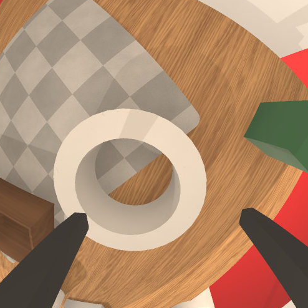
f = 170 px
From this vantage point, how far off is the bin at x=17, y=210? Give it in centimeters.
13
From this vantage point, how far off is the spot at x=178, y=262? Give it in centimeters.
19
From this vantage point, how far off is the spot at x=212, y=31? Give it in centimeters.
13
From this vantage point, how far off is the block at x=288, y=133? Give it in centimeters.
10
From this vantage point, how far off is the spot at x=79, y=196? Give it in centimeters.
12
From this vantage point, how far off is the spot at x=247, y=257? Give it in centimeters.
131
